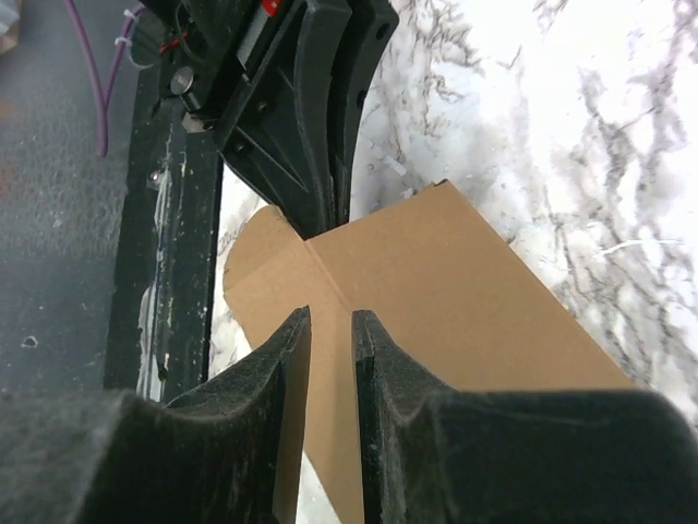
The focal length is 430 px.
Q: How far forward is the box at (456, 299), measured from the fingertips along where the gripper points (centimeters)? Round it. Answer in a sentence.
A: The fingertips would draw level with the box at (456, 299) after a forward move of 3 centimetres.
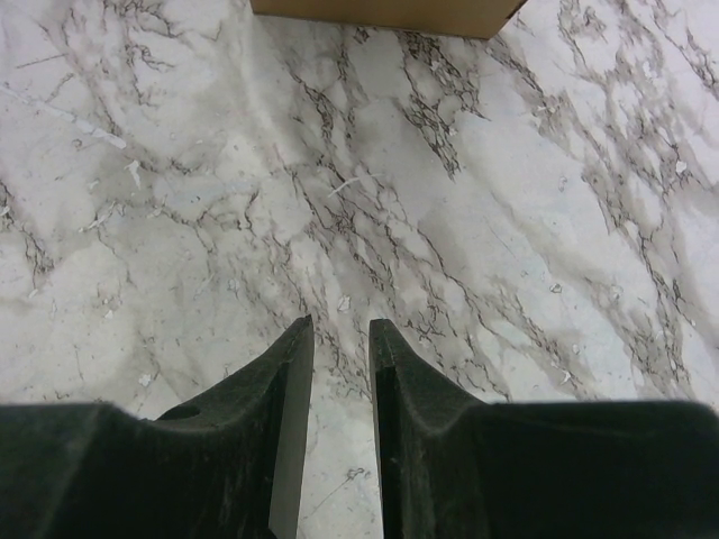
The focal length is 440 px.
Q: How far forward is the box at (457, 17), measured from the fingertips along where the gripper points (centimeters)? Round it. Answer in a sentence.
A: The fingertips would draw level with the box at (457, 17) after a forward move of 26 centimetres.
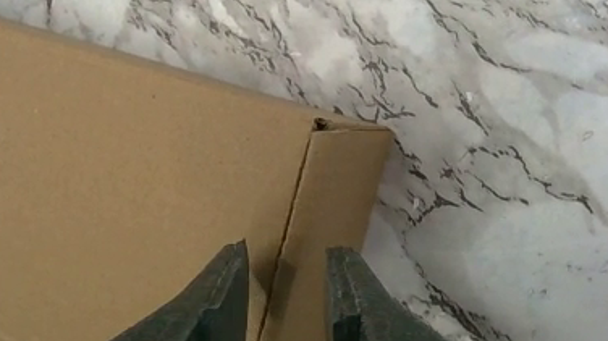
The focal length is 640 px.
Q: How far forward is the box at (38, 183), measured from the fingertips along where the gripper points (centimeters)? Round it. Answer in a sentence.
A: The fingertips would draw level with the box at (38, 183) after a forward move of 4 centimetres.
